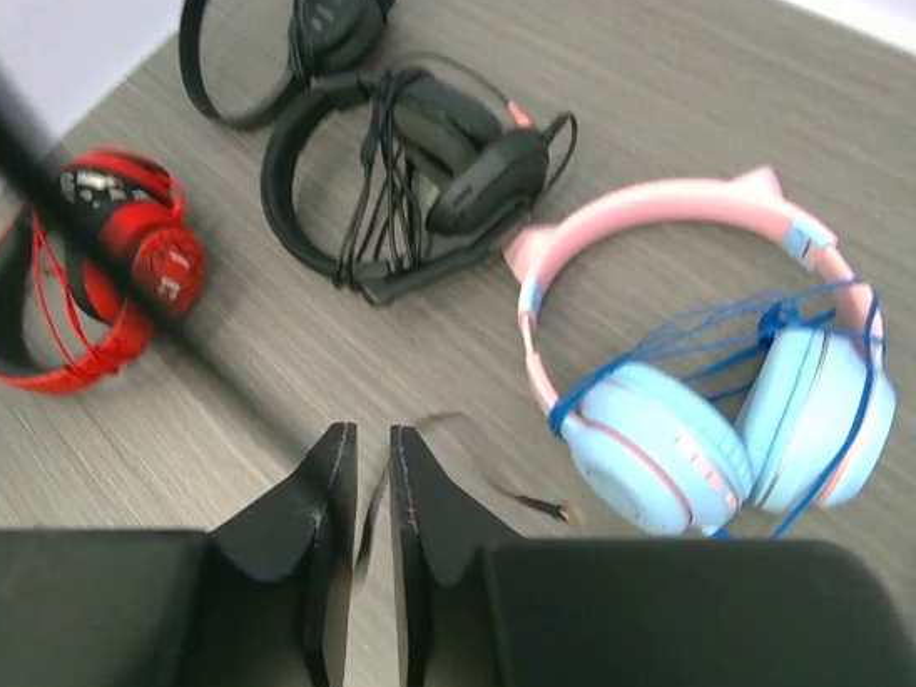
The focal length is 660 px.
If the black headset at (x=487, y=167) should be pushed away from the pink headphones, do the fingers go on its left or right side in the camera image? Answer in JSON. Answer: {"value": "right"}
Which of the two gets the larger horizontal pixel coordinate, the pink headphones or the black headset? Answer in JSON. Answer: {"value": "the pink headphones"}
If the camera pans steadily, which direction, right or left, keeps the thin headband in view the longest? Answer in JSON. Answer: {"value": "right"}
